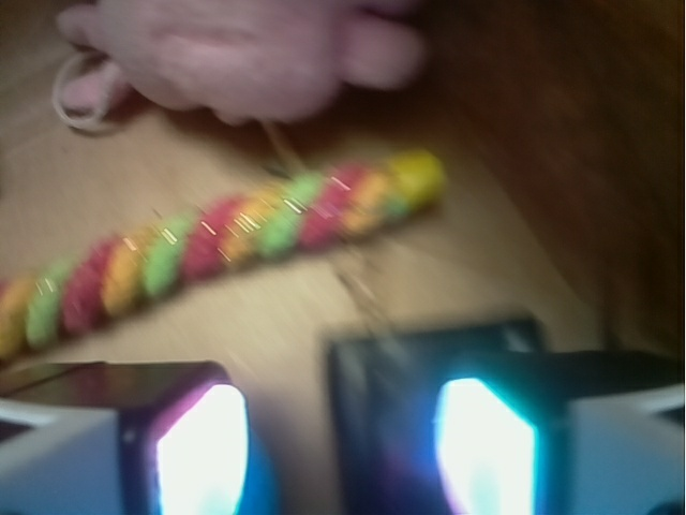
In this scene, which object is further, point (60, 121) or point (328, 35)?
point (60, 121)

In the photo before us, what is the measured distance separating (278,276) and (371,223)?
30 mm

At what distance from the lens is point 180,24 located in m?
0.075

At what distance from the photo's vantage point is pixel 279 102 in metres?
0.087

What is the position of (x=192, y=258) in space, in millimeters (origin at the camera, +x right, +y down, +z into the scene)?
(-35, -1, 91)

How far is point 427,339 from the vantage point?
95 mm

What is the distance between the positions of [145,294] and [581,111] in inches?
5.48

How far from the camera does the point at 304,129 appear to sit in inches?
4.40

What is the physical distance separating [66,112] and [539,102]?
0.500ft

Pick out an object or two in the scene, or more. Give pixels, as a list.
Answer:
- black box (391, 420)
- striped rope (226, 241)

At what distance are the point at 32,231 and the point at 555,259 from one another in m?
0.157

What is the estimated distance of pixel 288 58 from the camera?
0.079 m

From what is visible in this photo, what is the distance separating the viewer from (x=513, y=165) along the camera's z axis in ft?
0.353

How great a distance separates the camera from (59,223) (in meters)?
0.101

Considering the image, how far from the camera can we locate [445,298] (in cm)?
9.9

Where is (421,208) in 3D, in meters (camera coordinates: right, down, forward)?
(0.029, -0.016, 0.105)

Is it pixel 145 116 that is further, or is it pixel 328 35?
pixel 145 116
